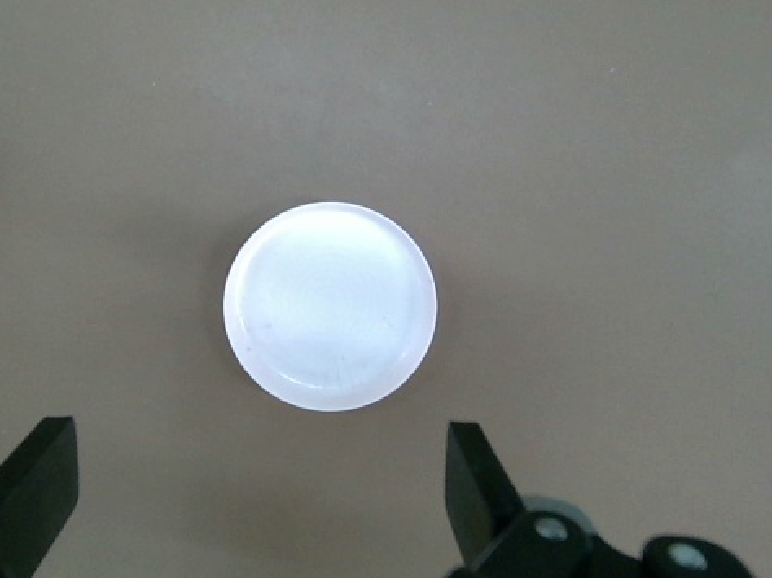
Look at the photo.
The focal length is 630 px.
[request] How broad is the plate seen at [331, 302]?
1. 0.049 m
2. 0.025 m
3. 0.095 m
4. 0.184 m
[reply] 4
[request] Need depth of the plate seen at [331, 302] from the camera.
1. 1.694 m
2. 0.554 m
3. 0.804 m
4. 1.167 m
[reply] 2
